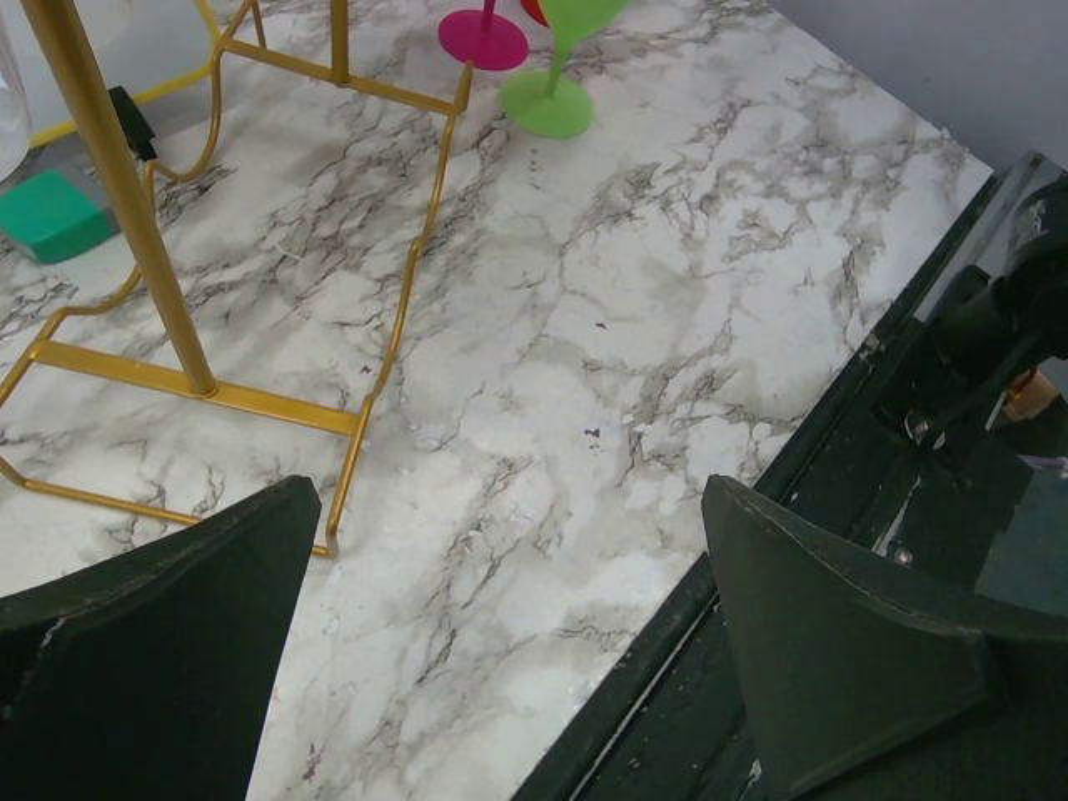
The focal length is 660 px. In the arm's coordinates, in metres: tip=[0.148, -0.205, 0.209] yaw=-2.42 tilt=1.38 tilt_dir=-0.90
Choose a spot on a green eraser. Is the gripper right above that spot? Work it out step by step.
Green eraser: pixel (54, 216)
Where the gripper would land: (435, 639)
Offset right in the picture ≈ -0.226 m
Offset up in the picture ≈ 0.209 m
Picture right, in the arm's axes = (cos(yaw), sin(yaw)) = (cos(-2.42), sin(-2.42)) = (-0.751, -0.661)
Picture up, in the arm's axes = (-sin(yaw), cos(yaw)) = (0.661, -0.751)
Move = offset right * picture right + offset up * picture up = -0.226 * (-0.751, -0.661) + 0.209 * (0.661, -0.751) = (0.308, -0.008) m
Target = tip + move = (0.148, -0.205) + (0.308, -0.008) = (0.456, -0.213) m
Length of the move = sqrt(0.308^2 + (-0.008)^2) = 0.308 m
Lined up (within 0.02 m)? 0.308 >= 0.02, so no
